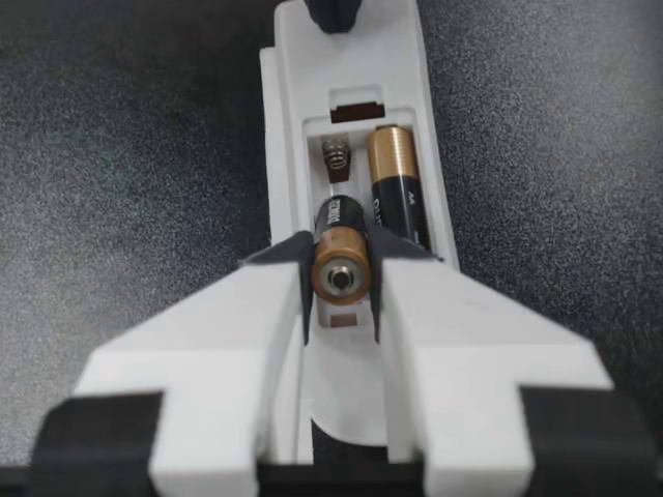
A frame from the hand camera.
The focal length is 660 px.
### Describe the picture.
A gripper holds a black and copper-coloured battery over an open compartment in a white device, with another battery already lying inside.

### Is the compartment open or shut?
The compartment is open.

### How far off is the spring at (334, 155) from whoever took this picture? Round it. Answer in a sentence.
Along the camera's viewing axis, the spring at (334, 155) is 19 cm out.

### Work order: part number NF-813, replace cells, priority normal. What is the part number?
The part number is NF-813.

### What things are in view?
In view are two batteries, a white device with a metal spring, a dark speckled surface and the gripper's fingers.

